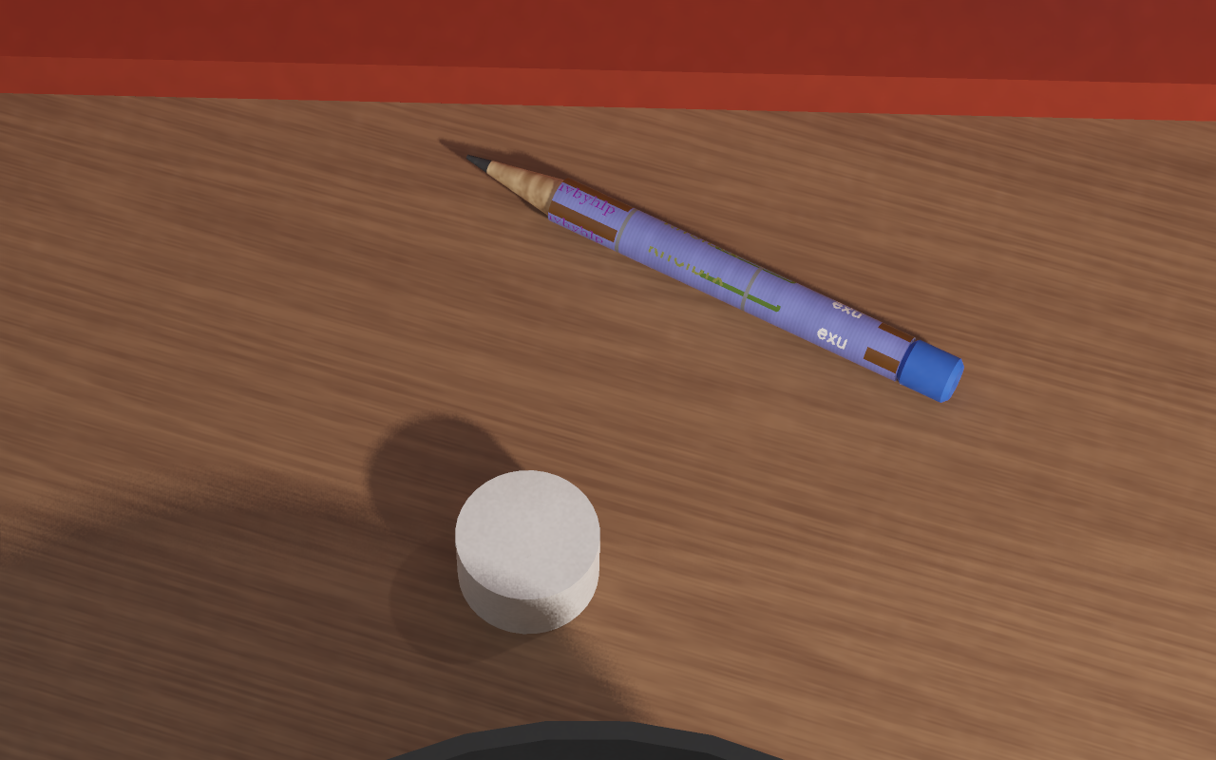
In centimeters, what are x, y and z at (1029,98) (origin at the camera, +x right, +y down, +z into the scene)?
(8.1, -5.4, 52.4)

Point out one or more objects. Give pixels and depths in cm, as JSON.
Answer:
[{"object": "pen", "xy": [735, 280], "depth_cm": 50.0}]

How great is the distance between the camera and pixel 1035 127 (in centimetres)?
52.8

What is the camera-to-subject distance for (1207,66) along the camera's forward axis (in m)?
0.522

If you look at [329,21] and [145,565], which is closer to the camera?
[145,565]

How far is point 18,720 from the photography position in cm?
46.3

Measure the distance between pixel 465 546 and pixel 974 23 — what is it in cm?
14.9

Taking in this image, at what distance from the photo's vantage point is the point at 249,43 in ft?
1.710

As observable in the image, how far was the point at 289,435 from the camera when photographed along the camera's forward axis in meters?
0.492

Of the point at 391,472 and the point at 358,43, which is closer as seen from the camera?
the point at 391,472

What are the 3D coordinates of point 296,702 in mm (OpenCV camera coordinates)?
(-53, 55, 465)

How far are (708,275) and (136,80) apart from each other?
0.387ft

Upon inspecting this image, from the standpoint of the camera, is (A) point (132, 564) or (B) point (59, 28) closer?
(A) point (132, 564)

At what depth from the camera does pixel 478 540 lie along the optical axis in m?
0.466

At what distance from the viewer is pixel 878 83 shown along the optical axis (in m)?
0.521

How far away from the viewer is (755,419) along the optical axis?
1.623 feet

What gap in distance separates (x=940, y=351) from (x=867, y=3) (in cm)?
7.7

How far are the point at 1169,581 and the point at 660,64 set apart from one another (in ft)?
0.448
